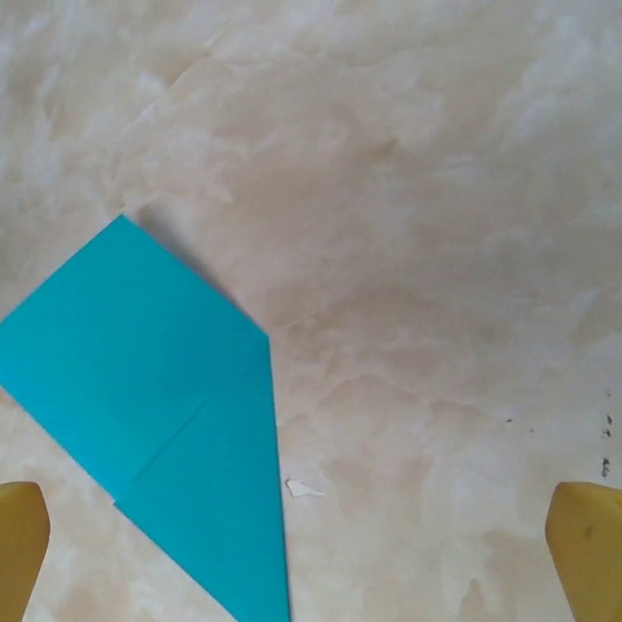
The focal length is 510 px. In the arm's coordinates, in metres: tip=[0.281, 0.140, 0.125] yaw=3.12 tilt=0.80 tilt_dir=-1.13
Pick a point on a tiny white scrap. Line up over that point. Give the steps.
Tiny white scrap: at (302, 489)
Spot straight below the gripper: (423, 475)
Offset right in the image ≈ -0.051 m
Offset up in the image ≈ -0.006 m
Image right, in the arm's axes = (cos(yaw), sin(yaw)) = (cos(3.12), sin(3.12)) = (-1.000, 0.022)
Image up, in the arm's axes = (-sin(yaw), cos(yaw)) = (-0.022, -1.000)
Move = offset right × image right + offset up × image up = -0.051 × (-1.000, 0.022) + (-0.006) × (-0.022, -1.000) = (0.051, 0.005) m
New position = tip + move = (0.281, 0.140) + (0.051, 0.005) = (0.332, 0.145) m
Distance to move = √(0.051² + 0.005²) = 0.051 m
Lined up before moving (within 0.02 m)? 0.051 ≥ 0.02, so no
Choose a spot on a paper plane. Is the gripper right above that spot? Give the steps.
Paper plane: at (160, 415)
Spot straight below the gripper: (423, 475)
Offset right in the image ≈ -0.108 m
Offset up in the image ≈ 0.025 m
Image right, in the arm's axes = (cos(yaw), sin(yaw)) = (cos(3.12), sin(3.12)) = (-1.000, 0.022)
Image up, in the arm's axes = (-sin(yaw), cos(yaw)) = (-0.022, -1.000)
Move = offset right × image right + offset up × image up = -0.108 × (-1.000, 0.022) + 0.025 × (-0.022, -1.000) = (0.107, -0.027) m
New position = tip + move = (0.281, 0.140) + (0.107, -0.027) = (0.388, 0.113) m
Distance to move = √(0.107² + (-0.027)²) = 0.110 m
Lined up (within 0.02 m)? 0.110 ≥ 0.02, so no
